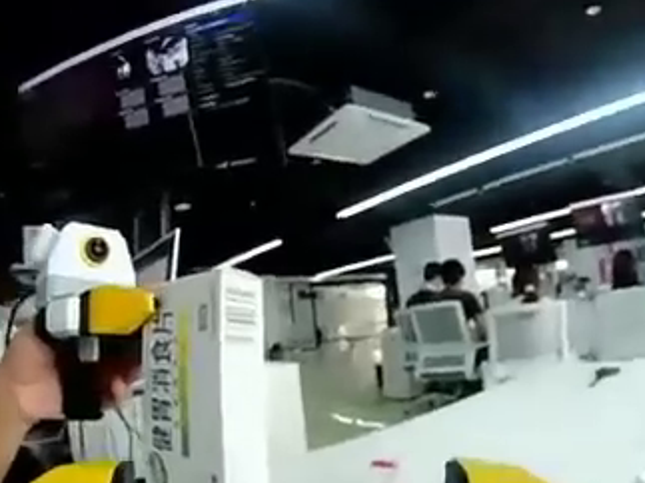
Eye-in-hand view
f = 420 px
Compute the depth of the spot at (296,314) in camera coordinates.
518.4 centimeters
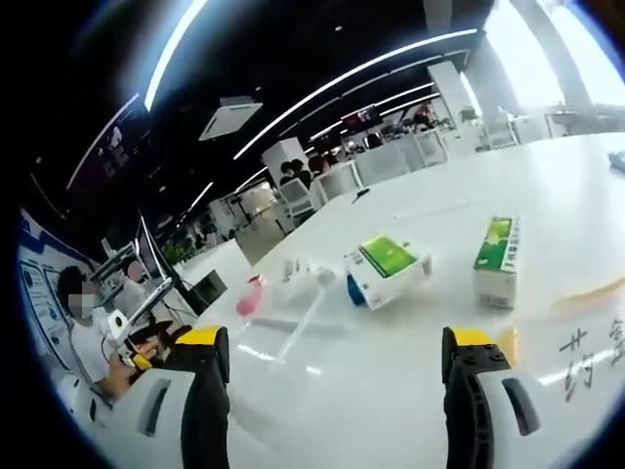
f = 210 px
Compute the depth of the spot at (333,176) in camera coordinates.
209.5 centimeters
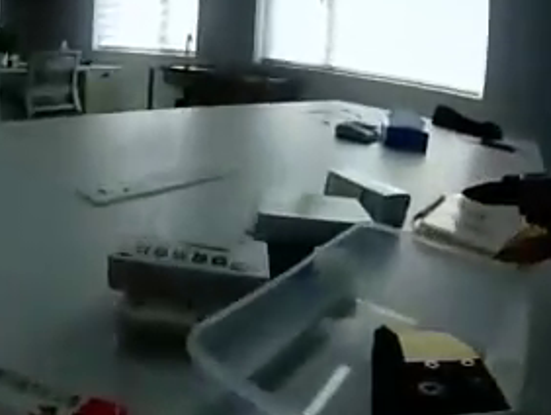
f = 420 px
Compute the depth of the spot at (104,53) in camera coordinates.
418.1 centimeters
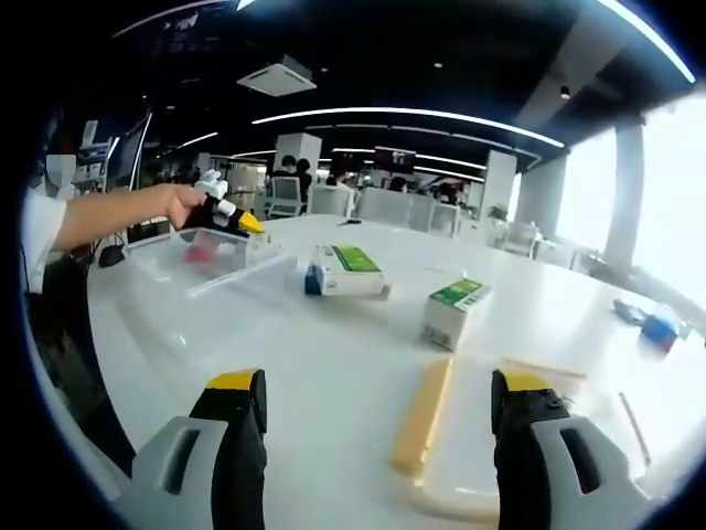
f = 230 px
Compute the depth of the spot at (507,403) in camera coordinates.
7.2 centimeters
